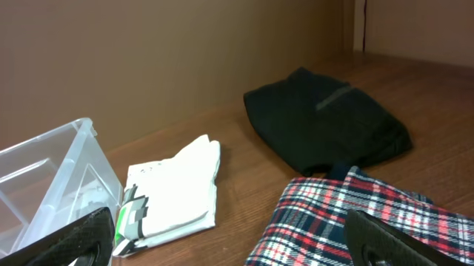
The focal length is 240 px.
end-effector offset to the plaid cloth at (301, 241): 5.7 cm to the right, 10.0 cm down, 7.7 cm forward.
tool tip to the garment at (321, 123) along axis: 25.3 cm.
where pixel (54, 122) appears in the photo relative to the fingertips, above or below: Above.
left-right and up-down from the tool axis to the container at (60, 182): 17.4 cm to the left, 7.2 cm down.
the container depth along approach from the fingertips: 12.2 cm.
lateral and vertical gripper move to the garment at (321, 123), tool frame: 12.5 cm to the right, 6.1 cm down.
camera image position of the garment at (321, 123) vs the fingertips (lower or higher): Higher.
